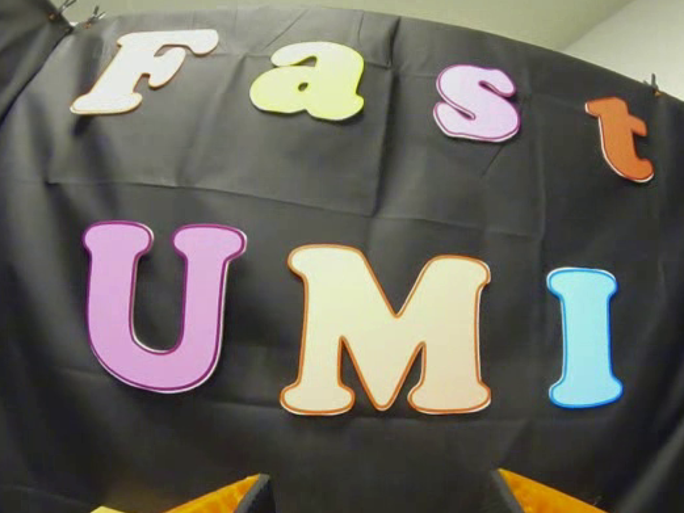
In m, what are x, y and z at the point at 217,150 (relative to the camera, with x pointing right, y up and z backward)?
(-0.227, 0.221, -0.719)

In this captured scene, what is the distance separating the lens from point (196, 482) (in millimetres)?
607

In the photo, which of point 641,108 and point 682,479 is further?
point 641,108

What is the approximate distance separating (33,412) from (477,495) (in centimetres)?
89.2

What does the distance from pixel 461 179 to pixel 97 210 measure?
68.1 cm

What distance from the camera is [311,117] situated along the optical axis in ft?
2.460

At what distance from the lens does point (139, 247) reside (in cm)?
67.1

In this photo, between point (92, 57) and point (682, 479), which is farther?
point (92, 57)

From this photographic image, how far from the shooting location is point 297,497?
0.608 metres

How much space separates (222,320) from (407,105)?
1.869 feet

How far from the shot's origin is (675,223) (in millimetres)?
752

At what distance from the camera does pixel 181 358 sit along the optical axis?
63.1cm

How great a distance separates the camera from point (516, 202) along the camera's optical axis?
29.35 inches

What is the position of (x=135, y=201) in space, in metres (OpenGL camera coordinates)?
(-0.373, 0.121, -0.692)

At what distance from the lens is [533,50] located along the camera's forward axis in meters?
0.850

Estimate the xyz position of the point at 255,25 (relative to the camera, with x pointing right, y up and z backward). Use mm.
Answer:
(-209, 604, -816)

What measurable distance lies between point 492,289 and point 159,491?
0.748 m

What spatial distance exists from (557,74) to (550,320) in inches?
26.65

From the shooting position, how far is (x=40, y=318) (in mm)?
652

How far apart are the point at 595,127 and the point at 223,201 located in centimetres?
82.0
